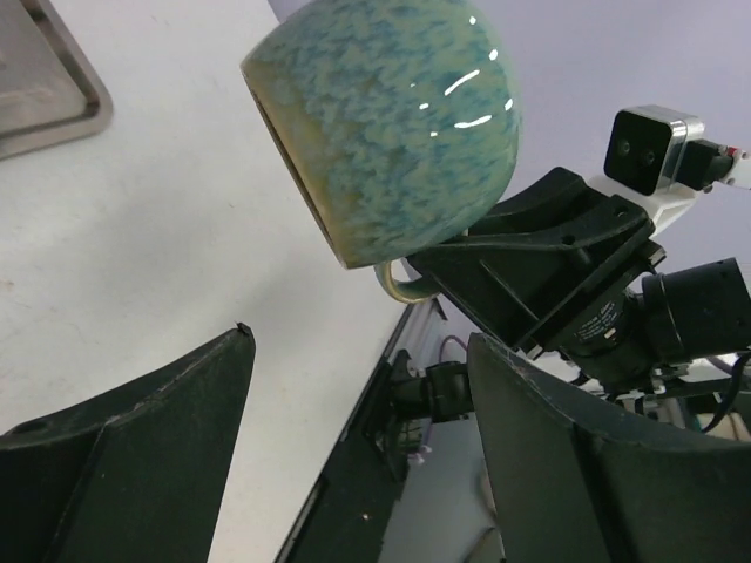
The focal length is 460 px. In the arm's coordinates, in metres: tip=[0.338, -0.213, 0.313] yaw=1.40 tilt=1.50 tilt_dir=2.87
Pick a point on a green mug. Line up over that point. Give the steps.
Green mug: at (387, 99)
Going straight down, the gripper lands: left of the picture
Offset right in the picture ≈ -0.029 m, ignoring height (the point only appears right of the landing spot because of the viewpoint)
Offset up in the picture ≈ 0.066 m
Picture right, in the arm's axes = (cos(yaw), sin(yaw)) = (cos(1.40), sin(1.40)) = (0.170, 0.985)
Picture up, in the arm's axes = (-sin(yaw), cos(yaw)) = (-0.985, 0.170)
Move = offset right × picture right + offset up × picture up = -0.029 × (0.170, 0.985) + 0.066 × (-0.985, 0.170) = (-0.070, -0.017) m
Target = tip + move = (0.338, -0.213) + (-0.070, -0.017) = (0.268, -0.230) m
Distance to move = √((-0.070)² + (-0.017)²) = 0.072 m
Lined up before the move (within 0.02 m)? 0.072 ≥ 0.02, so no
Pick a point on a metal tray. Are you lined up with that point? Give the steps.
Metal tray: at (55, 100)
Going straight down, the gripper lands: left of the picture
Offset right in the picture ≈ -0.065 m, ignoring height (the point only appears right of the landing spot because of the viewpoint)
Offset up in the picture ≈ 0.275 m
Picture right, in the arm's axes = (cos(yaw), sin(yaw)) = (cos(1.40), sin(1.40)) = (0.170, 0.985)
Picture up, in the arm's axes = (-sin(yaw), cos(yaw)) = (-0.985, 0.170)
Move = offset right × picture right + offset up × picture up = -0.065 × (0.170, 0.985) + 0.275 × (-0.985, 0.170) = (-0.282, -0.017) m
Target = tip + move = (0.338, -0.213) + (-0.282, -0.017) = (0.056, -0.230) m
Distance to move = √((-0.282)² + (-0.017)²) = 0.283 m
Lined up (within 0.02 m)? 0.283 ≥ 0.02, so no
